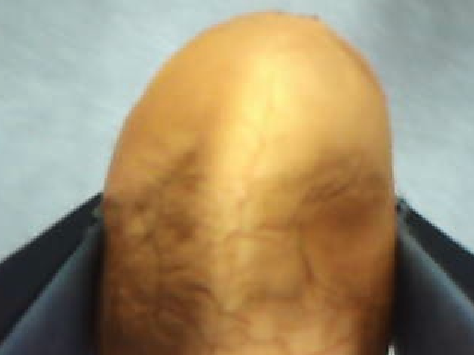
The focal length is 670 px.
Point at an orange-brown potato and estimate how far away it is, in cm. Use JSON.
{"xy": [250, 186], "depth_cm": 9.1}
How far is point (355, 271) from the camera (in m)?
0.097
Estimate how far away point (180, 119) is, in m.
0.099
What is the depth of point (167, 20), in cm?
31.2
